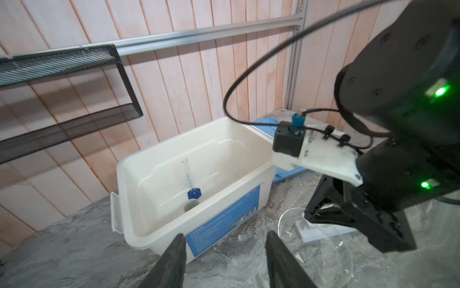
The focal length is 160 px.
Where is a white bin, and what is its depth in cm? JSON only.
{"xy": [226, 149], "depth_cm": 53.0}
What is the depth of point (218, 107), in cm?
66.5
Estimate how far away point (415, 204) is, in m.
0.143
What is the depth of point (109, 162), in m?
0.500
